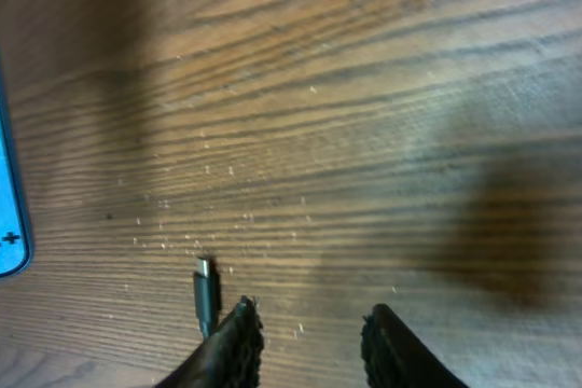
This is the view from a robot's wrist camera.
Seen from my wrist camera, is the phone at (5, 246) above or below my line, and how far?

0.6 cm up

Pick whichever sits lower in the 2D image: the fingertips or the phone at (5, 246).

the fingertips

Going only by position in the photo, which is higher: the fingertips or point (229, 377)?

the fingertips

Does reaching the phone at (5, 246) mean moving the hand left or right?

left

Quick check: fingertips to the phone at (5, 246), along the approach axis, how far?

around 2.6 cm

